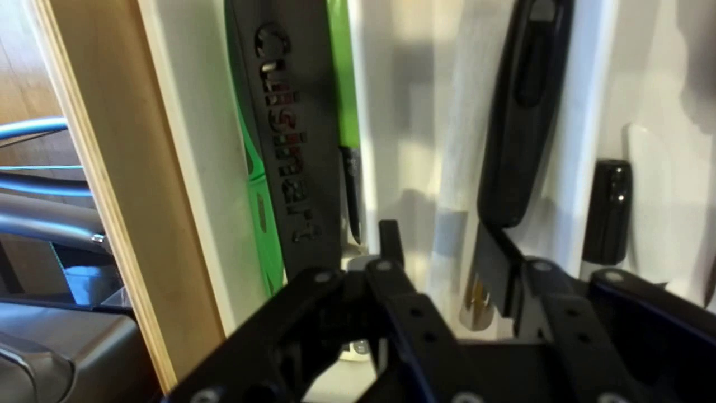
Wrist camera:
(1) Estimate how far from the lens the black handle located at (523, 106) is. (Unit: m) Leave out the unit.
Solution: 0.188
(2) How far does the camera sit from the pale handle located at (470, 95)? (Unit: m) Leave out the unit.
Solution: 0.195
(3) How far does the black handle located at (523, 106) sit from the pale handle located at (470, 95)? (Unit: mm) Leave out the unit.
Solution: 24
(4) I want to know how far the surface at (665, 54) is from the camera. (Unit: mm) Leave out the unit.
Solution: 178
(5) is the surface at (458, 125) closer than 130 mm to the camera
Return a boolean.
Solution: false
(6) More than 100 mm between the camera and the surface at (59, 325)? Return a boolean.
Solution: true
